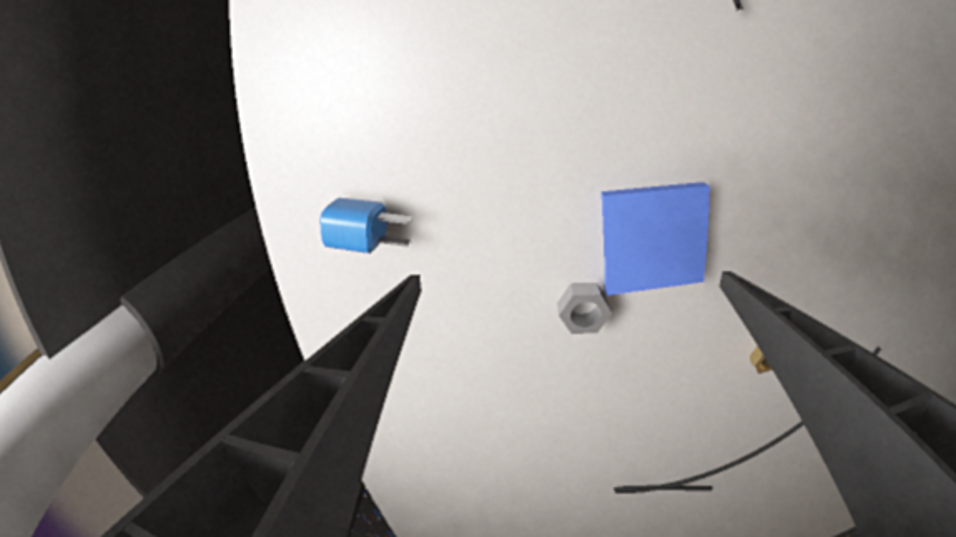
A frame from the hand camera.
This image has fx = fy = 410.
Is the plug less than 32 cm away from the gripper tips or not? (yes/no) yes
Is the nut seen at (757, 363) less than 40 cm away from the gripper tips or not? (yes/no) yes
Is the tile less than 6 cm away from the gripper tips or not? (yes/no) no
